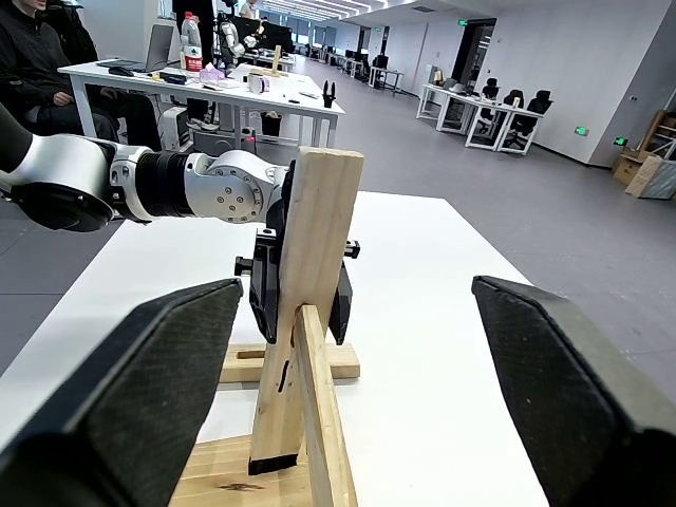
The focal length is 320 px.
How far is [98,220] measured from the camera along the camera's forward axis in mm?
270

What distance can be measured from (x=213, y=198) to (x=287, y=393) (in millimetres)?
176

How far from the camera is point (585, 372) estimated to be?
0.181ft

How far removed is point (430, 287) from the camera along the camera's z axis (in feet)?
1.627

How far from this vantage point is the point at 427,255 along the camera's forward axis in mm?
581

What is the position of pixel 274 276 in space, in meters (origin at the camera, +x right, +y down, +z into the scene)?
(-0.047, 0.004, 0.197)

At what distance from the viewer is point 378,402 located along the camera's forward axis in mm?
321

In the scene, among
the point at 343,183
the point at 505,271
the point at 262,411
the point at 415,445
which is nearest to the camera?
the point at 343,183

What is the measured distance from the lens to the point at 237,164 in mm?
274

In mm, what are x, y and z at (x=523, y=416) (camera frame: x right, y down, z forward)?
(39, 34, 73)

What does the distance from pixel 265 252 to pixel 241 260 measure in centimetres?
3.0

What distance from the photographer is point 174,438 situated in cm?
6.6

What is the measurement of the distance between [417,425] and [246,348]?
0.604ft

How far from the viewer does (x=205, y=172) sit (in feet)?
0.909

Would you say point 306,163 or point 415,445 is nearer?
point 306,163

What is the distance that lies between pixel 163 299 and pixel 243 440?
238 mm

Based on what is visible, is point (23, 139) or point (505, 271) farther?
point (505, 271)

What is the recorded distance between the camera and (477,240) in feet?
2.150

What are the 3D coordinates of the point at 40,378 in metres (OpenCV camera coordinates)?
(-0.283, 0.100, 0.290)

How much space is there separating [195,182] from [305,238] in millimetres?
155

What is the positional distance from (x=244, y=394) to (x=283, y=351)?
13.4cm

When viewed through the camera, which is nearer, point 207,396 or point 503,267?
point 207,396

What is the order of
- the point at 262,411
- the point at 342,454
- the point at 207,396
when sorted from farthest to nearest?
the point at 262,411 > the point at 342,454 > the point at 207,396
